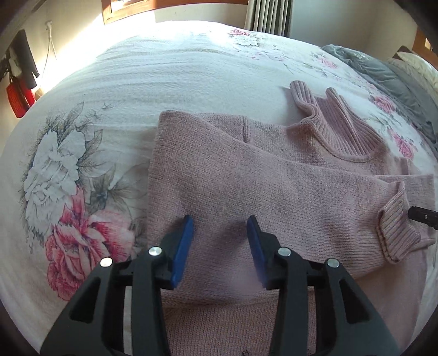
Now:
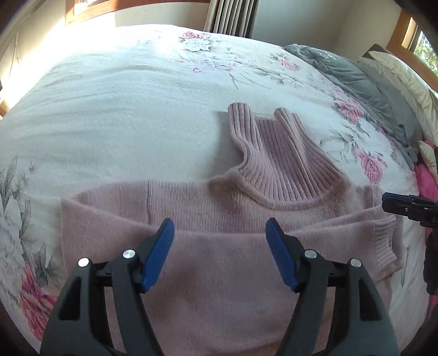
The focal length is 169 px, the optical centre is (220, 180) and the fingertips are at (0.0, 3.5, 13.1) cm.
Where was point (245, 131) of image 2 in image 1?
[307, 100]
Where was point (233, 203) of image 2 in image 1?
[307, 144]
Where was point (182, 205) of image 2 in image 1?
[269, 139]
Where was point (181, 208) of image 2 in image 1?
[268, 141]
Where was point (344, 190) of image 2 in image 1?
[385, 153]
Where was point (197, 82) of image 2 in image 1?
[260, 65]
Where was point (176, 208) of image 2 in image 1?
[265, 140]
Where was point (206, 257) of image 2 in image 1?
[293, 177]
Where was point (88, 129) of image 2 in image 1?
[174, 81]
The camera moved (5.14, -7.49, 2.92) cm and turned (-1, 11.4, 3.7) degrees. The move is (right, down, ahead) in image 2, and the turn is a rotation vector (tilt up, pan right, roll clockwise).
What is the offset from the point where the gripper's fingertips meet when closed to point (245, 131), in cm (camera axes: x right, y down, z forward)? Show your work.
In image 1: (307, 100)
Lens distortion: too large to triangulate
Estimated depth ≈ 21.2 cm
Right of the camera ≈ 3.4 cm
Down from the camera ≈ -6.4 cm
From the fingertips = (right, down, depth) - fingertips = (3.4, -6.4, 21.2) - (0.0, 3.5, 13.1) = (3.4, -9.9, 8.1) cm
Between the fingers? no
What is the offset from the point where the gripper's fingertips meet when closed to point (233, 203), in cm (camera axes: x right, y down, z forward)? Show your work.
In image 1: (307, 144)
Lens distortion: too large to triangulate
Estimated depth ≈ 16.6 cm
Right of the camera = (x - centre x) * depth / focal length = (233 - 220) * 16.6 / 169 = 1.3 cm
Down from the camera = (y - centre y) * depth / focal length = (203 - 180) * 16.6 / 169 = 2.3 cm
From the fingertips = (right, down, depth) - fingertips = (1.3, 2.3, 16.6) - (0.0, 3.5, 13.1) = (1.3, -1.2, 3.5) cm
Between the fingers? no
